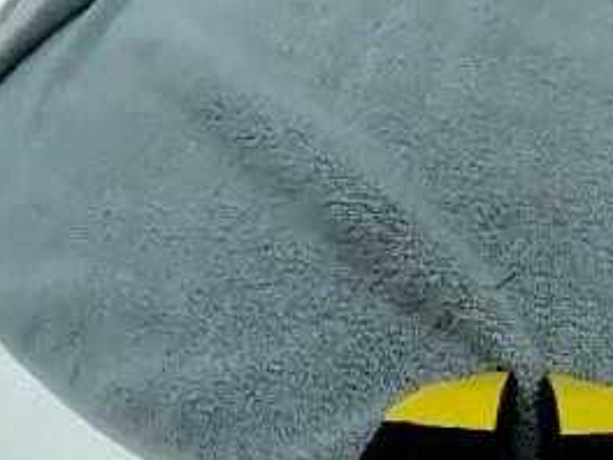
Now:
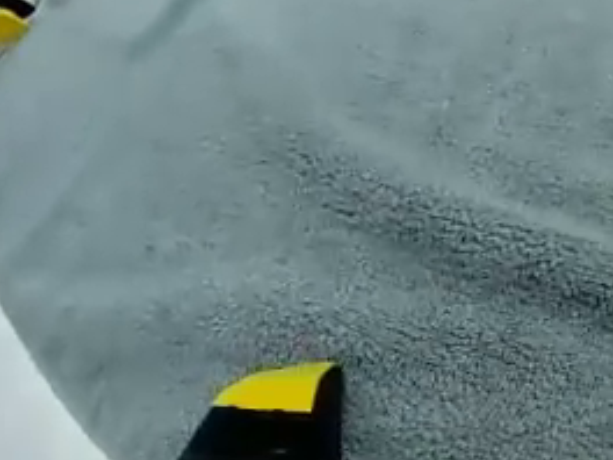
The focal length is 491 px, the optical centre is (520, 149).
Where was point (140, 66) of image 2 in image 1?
[109, 31]
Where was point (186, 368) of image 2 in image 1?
[157, 213]
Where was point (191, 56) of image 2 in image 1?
[153, 16]
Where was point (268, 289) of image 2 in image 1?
[222, 145]
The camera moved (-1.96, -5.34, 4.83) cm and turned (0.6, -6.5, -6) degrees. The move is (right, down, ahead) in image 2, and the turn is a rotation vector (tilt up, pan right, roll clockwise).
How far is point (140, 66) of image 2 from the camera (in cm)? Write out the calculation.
In image 1: (109, 31)
Lens distortion: too large to triangulate
Estimated depth ≈ 20.4 cm
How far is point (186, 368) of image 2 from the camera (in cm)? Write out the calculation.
In image 1: (157, 213)
Lens distortion: too large to triangulate
Estimated depth ≈ 11.1 cm
